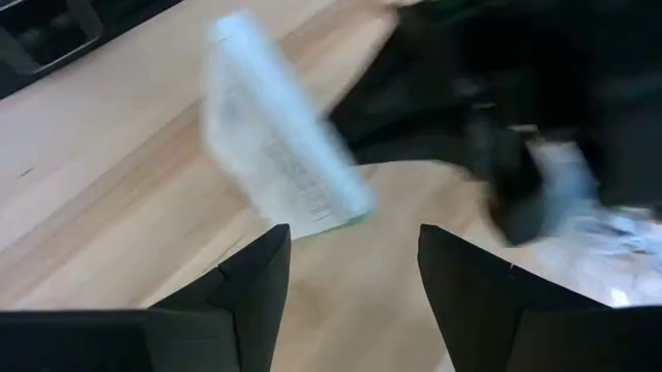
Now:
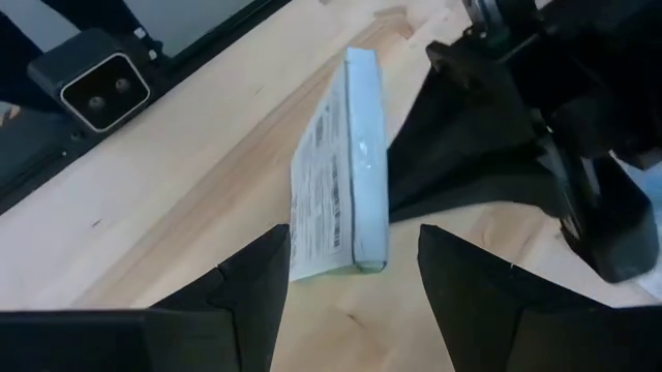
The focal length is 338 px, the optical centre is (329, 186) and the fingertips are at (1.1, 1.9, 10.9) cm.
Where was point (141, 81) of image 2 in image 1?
[79, 21]
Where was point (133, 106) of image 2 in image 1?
[79, 46]
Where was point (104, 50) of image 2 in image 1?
out of view
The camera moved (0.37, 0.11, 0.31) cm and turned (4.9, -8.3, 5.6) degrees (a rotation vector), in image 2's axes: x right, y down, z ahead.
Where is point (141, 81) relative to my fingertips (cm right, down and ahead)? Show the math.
Match in image 1: (79, 21)
Lens distortion: small, but the parallax is too slight for a reliable depth
Depth: about 20.1 cm
Right of the camera = (x - centre x) * depth / focal length = (141 - 329) * 20.1 / 338 = -11.2 cm
Down from the camera = (y - centre y) * depth / focal length = (81 - 186) * 20.1 / 338 = -6.2 cm
From the fingertips = (right, down, depth) - fingertips = (-11.2, -6.2, 20.1) - (1.1, 1.9, 10.9) = (-12.3, -8.1, 9.2) cm
Between the fingers? no
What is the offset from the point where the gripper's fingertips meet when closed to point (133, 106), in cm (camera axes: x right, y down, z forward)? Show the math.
Match in image 1: (79, 46)
Lens distortion: small, but the parallax is too slight for a reliable depth
Depth: about 20.5 cm
Right of the camera = (x - centre x) * depth / focal length = (133 - 329) * 20.5 / 338 = -11.9 cm
Down from the camera = (y - centre y) * depth / focal length = (106 - 186) * 20.5 / 338 = -4.9 cm
From the fingertips = (right, down, depth) - fingertips = (-11.9, -4.9, 20.5) - (1.1, 1.9, 10.9) = (-13.0, -6.8, 9.6) cm
Between the fingers? no
